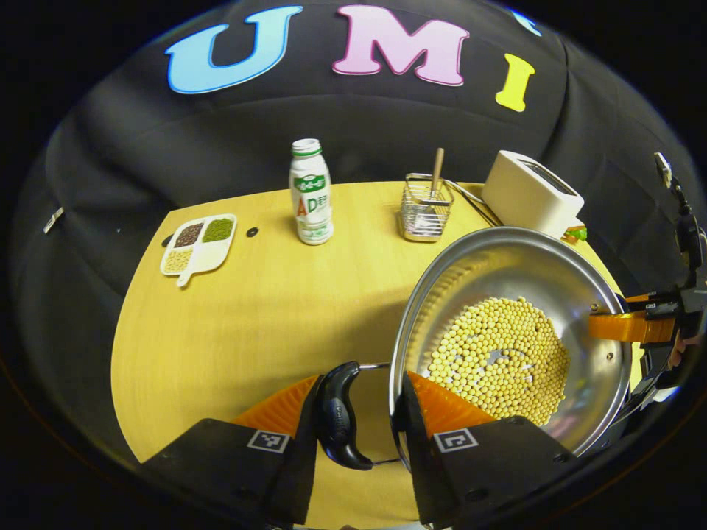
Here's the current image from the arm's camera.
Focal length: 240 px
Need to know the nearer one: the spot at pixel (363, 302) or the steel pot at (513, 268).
the steel pot at (513, 268)
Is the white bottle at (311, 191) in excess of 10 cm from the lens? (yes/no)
yes
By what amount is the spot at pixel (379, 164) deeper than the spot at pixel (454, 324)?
39.8 cm
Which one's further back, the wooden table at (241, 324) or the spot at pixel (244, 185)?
the spot at pixel (244, 185)
